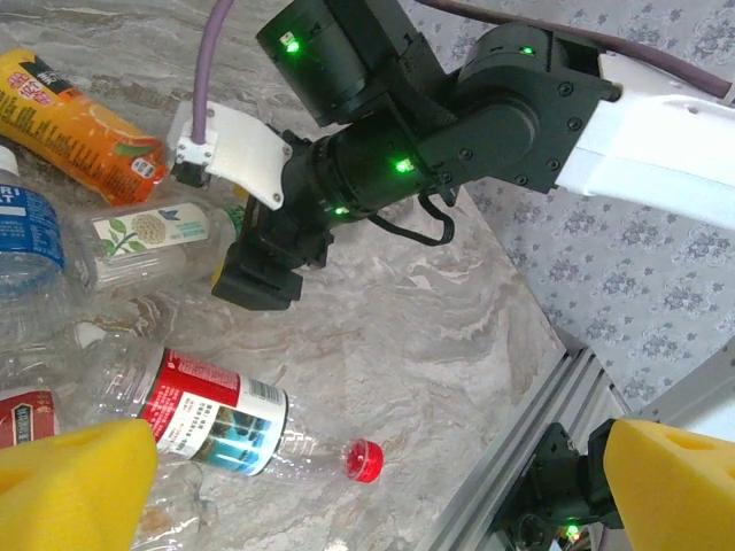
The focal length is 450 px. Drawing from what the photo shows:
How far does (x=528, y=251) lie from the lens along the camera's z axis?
0.786m

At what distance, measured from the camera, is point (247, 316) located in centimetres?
39.6

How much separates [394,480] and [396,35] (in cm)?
36.5

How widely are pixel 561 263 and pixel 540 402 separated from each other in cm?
25.8

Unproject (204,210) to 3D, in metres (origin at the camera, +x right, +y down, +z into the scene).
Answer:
(-0.130, -0.051, 0.347)

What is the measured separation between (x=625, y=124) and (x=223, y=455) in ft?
0.964

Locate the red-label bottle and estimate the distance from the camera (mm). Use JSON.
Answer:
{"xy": [213, 419], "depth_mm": 281}

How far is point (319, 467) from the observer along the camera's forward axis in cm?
35.0

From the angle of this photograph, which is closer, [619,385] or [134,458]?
[134,458]

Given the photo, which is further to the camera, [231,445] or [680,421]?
[680,421]

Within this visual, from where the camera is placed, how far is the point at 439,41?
0.769 meters

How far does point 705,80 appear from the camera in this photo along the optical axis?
21.3cm

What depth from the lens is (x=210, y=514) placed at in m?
0.296

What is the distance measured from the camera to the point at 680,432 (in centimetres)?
8.2

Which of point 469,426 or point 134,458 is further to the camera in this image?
point 469,426

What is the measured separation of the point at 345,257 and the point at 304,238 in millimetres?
187

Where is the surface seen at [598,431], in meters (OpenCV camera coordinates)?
(0.245, 0.168, 0.485)

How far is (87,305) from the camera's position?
0.320 metres
